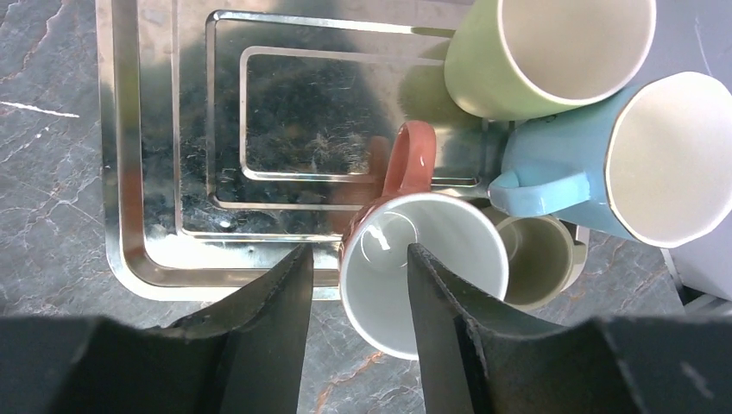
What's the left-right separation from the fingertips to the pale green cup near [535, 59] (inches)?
Close to 4.4 in right.
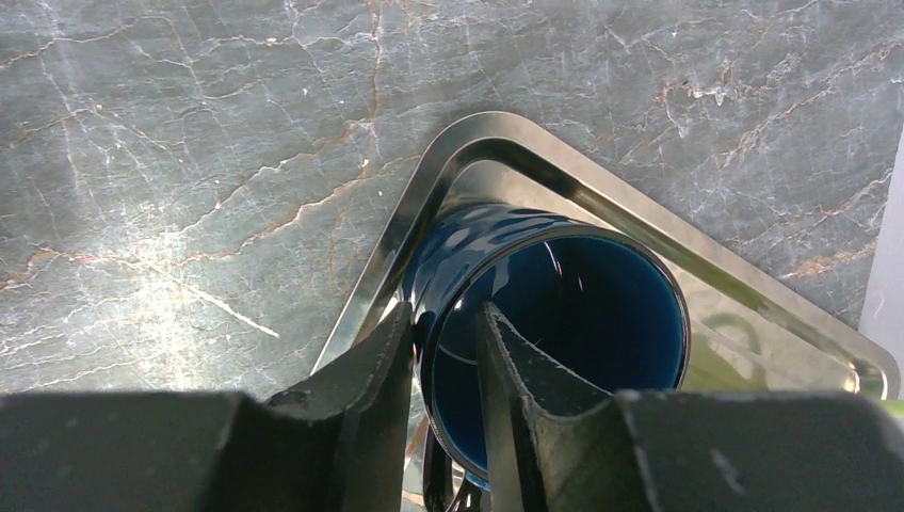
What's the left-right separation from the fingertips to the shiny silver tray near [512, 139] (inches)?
Close to 1.1 in right.
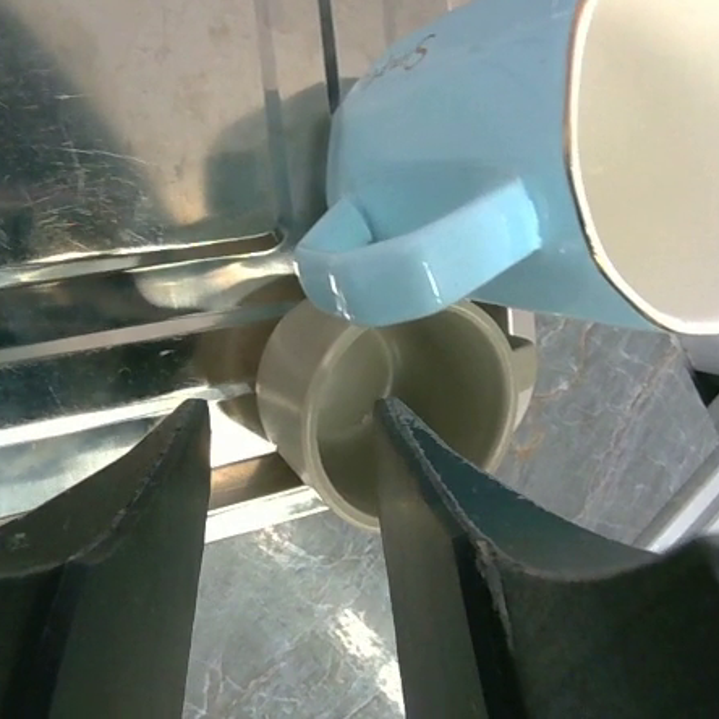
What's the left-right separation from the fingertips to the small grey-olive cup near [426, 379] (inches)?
Close to 1.6 in right.
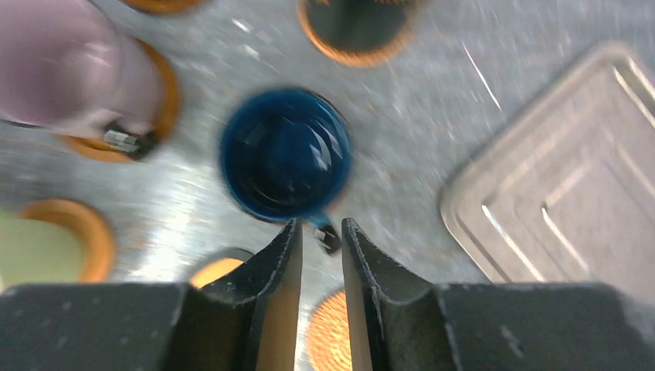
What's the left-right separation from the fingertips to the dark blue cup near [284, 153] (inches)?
Close to 1.4 in left.
